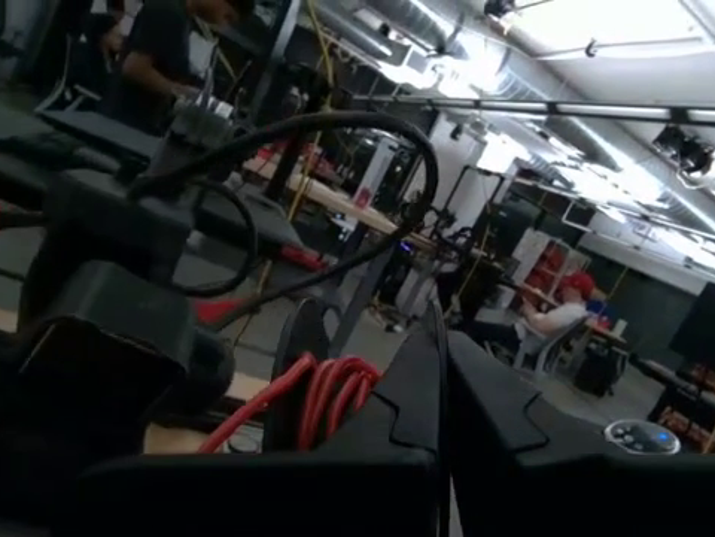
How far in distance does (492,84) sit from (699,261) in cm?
269.8

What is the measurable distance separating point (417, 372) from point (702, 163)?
536.1cm

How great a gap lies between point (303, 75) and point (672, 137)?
4.469m

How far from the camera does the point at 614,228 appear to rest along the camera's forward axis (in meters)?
4.867

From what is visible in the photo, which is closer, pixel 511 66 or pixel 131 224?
pixel 131 224

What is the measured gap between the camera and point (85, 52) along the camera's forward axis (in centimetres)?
409.8

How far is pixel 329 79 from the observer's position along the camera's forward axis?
121.3cm

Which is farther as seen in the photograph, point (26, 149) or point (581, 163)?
point (581, 163)

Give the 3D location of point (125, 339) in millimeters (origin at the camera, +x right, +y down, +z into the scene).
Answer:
(-78, 24, 170)

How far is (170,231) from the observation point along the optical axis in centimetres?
23.7

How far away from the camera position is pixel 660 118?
9.291 ft

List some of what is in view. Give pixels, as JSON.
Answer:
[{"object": "small coil", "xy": [329, 391]}]

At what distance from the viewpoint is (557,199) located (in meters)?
5.091

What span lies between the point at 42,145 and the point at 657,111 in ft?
10.368

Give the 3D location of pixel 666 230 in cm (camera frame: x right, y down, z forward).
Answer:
(310.6, -38.1, 461.6)

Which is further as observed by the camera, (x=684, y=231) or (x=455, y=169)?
(x=455, y=169)

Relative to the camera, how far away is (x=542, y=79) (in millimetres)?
4610

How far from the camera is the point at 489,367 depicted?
0.083 metres
